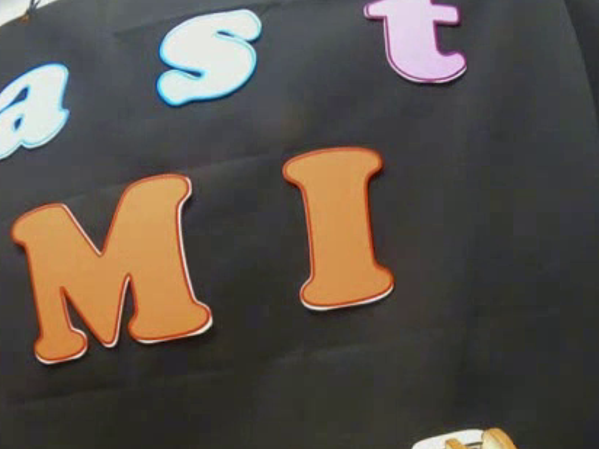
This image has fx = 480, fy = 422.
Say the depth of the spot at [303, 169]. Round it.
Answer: Somewhere near 32 in.
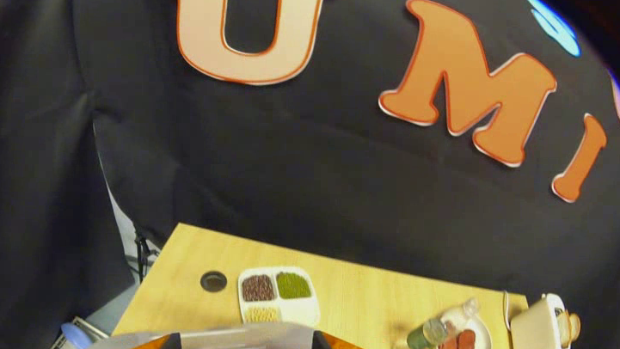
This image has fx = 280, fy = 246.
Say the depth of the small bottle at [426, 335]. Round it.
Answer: Somewhere near 14 in.
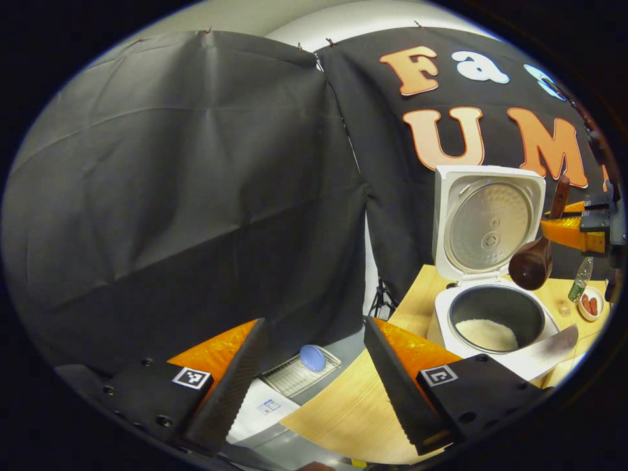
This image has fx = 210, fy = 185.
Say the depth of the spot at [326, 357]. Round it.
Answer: Somewhere near 41 in.
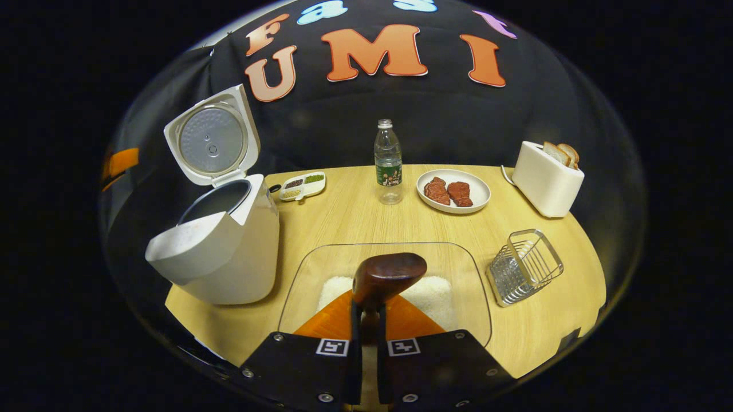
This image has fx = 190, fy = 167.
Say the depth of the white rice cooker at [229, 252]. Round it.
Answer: Somewhere near 7 in.
